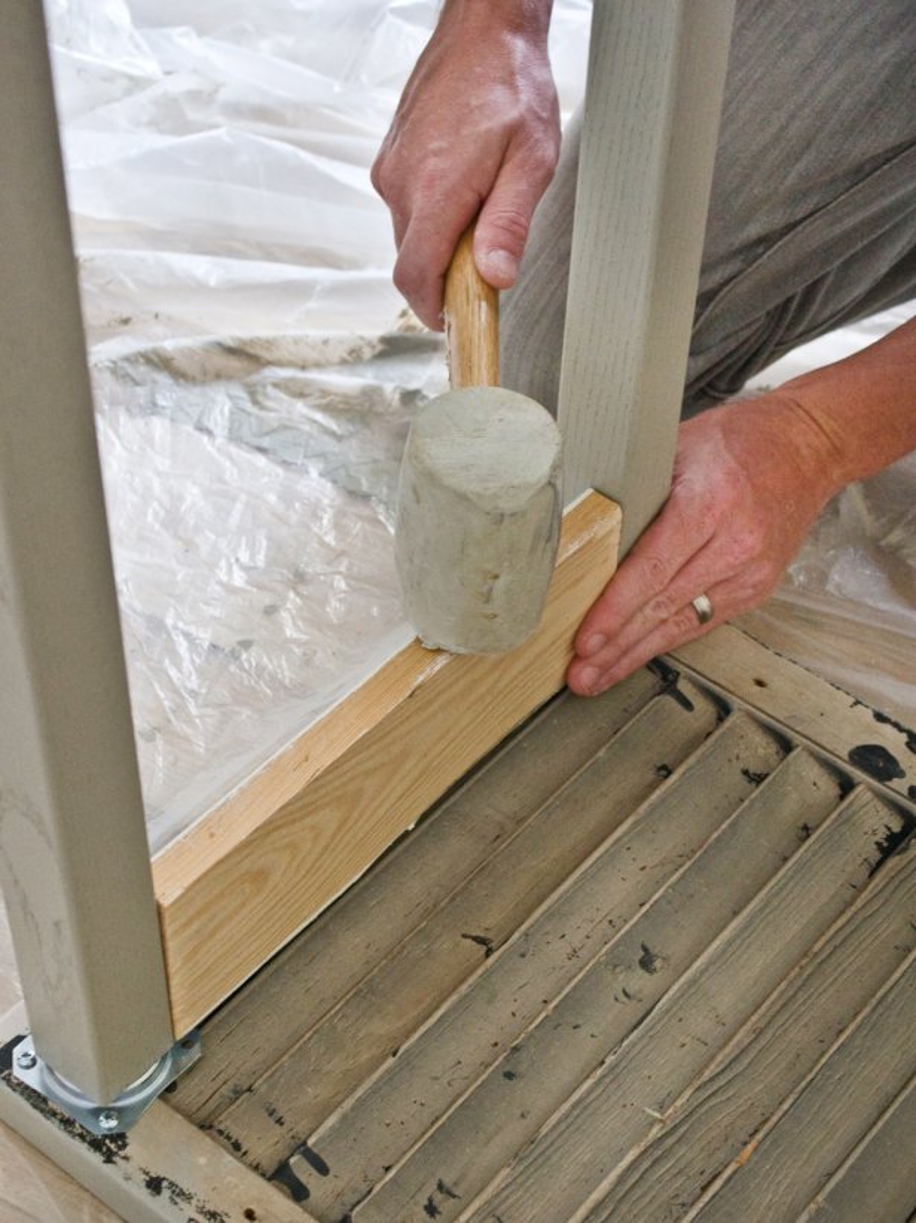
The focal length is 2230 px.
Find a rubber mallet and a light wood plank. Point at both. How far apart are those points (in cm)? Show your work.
Rubber mallet: pixel (476, 490), depth ≈ 98.1 cm
Light wood plank: pixel (359, 784), depth ≈ 107.4 cm
Offset across the image ≈ 14.8 cm
Depth offset = 107.4 − 98.1 = 9.3 cm
Straight-line distance = √(offset across the image² + depth offset²) = √(14.8² + 9.3²) = 17.5 cm
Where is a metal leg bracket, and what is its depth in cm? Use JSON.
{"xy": [116, 1107], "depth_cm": 104.8}
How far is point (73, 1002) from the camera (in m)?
0.994
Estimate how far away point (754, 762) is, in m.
1.219
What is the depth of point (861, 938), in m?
1.144
